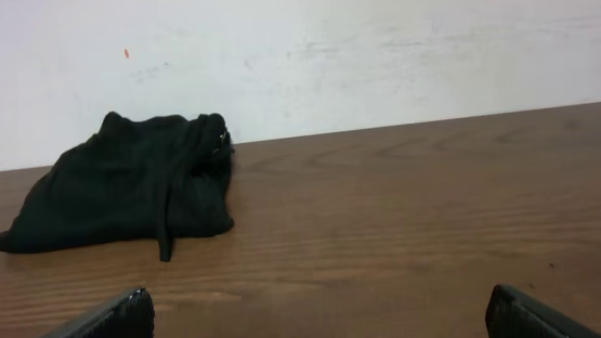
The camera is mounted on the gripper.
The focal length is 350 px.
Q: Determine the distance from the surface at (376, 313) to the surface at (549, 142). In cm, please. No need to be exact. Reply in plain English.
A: They're about 43 cm apart.
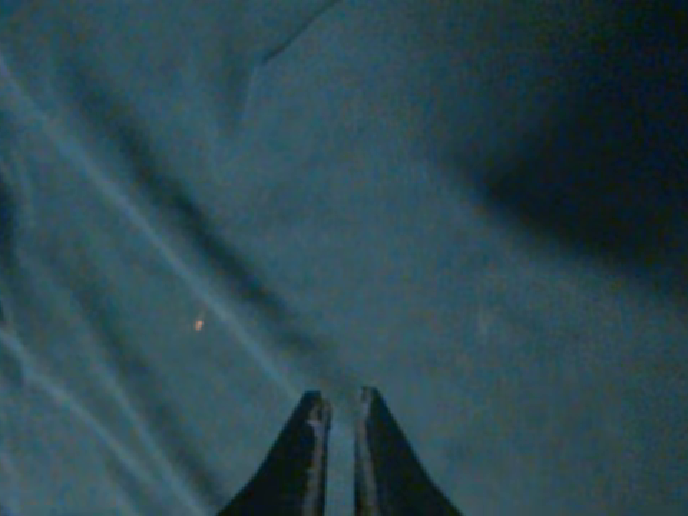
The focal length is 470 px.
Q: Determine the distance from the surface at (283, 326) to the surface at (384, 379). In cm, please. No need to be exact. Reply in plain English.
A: They're about 5 cm apart.
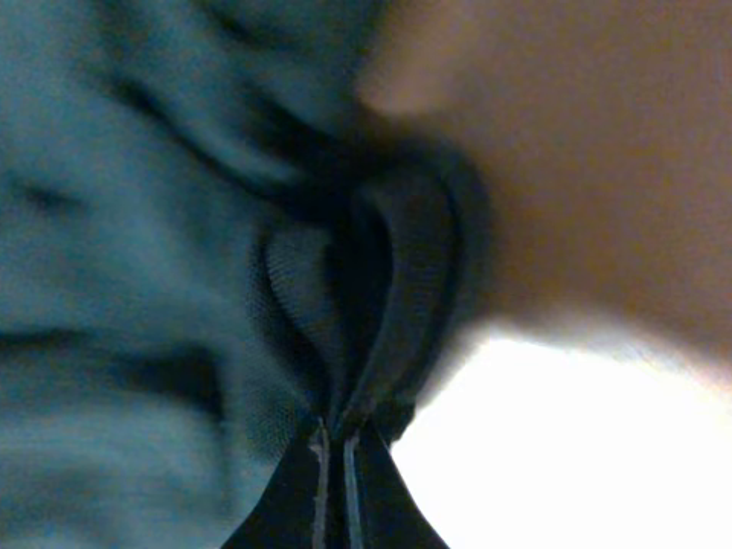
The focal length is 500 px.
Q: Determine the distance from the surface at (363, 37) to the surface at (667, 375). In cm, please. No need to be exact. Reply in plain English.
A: They're about 11 cm apart.
